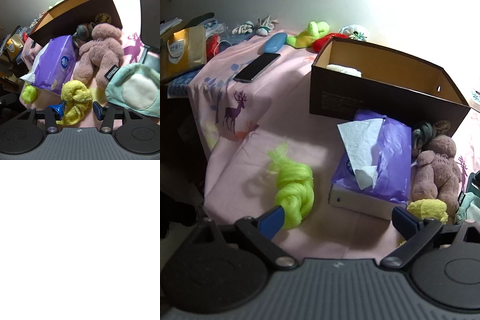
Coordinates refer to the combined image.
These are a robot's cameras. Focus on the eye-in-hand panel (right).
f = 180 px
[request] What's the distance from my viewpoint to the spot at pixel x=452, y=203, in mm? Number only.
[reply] 228
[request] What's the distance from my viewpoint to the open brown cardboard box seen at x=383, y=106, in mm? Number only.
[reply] 305
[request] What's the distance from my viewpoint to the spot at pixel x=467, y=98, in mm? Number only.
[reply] 482
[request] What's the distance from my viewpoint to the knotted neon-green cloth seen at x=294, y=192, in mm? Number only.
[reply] 224
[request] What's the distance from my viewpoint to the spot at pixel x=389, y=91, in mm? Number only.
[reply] 276
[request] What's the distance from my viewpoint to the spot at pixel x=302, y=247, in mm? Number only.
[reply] 222
